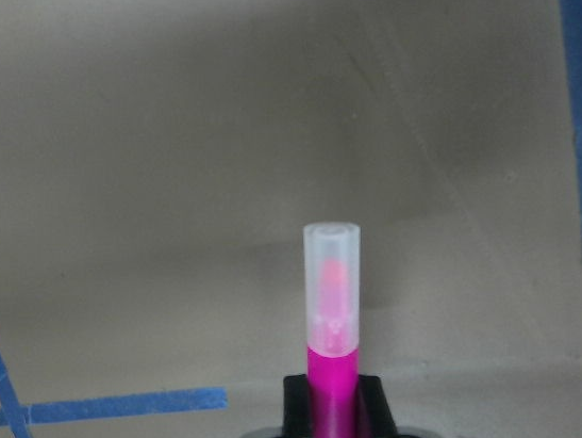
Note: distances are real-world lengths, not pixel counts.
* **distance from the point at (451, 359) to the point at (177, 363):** 105mm.
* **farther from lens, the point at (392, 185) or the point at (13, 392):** The point at (13, 392).
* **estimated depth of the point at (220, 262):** 181mm.
